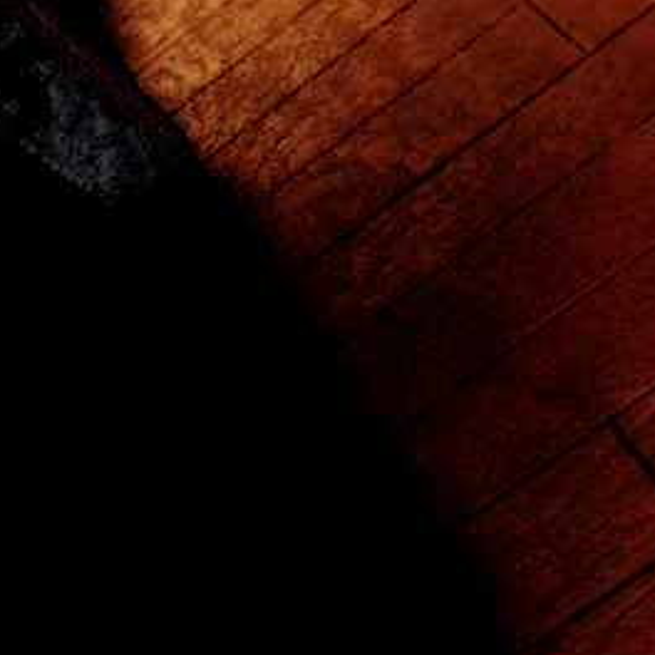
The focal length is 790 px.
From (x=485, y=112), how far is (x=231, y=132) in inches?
30.1

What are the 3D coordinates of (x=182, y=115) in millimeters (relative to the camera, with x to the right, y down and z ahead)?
(-471, -691, 2455)

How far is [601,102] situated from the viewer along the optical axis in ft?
6.56

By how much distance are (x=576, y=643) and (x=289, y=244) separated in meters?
1.11

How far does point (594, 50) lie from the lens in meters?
2.04

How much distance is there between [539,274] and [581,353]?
0.68 ft

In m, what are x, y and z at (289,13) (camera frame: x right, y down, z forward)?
(-0.12, -1.02, 2.42)

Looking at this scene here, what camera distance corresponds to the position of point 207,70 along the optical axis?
247 centimetres

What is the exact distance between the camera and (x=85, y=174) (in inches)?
87.0

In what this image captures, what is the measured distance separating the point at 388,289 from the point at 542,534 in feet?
2.12

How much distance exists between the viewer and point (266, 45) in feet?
7.92

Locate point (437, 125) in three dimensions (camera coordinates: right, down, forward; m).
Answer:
(0.30, -0.56, 2.14)

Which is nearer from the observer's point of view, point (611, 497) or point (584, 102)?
point (611, 497)

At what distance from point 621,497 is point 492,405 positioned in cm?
31

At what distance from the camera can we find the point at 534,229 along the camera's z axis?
1976 millimetres

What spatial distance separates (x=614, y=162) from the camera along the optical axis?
1.95 meters

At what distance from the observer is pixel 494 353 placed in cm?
194

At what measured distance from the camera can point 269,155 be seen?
2.30m

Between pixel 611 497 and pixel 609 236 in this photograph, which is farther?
pixel 609 236

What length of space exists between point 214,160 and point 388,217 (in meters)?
0.60

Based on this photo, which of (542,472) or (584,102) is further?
(584,102)
